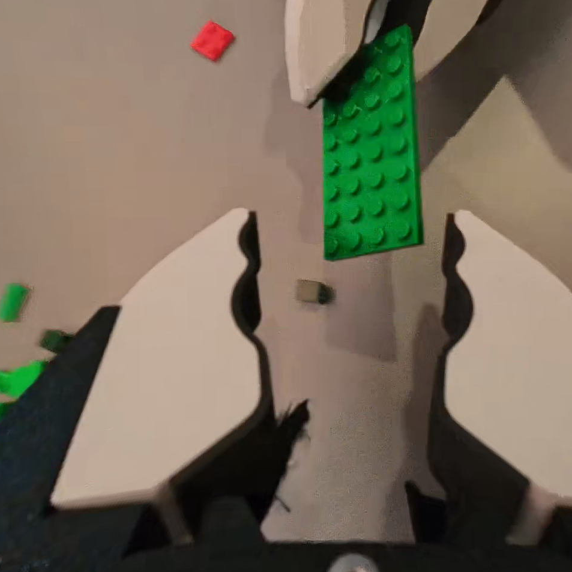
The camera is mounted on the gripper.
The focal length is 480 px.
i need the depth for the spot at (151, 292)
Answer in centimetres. 10.0 centimetres.
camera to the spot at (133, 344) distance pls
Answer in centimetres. 8.8 centimetres.
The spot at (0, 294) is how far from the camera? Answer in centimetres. 24.3 centimetres.
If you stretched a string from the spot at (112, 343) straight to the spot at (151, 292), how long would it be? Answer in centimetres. 1.4 centimetres.
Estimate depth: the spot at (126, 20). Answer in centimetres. 25.0 centimetres.
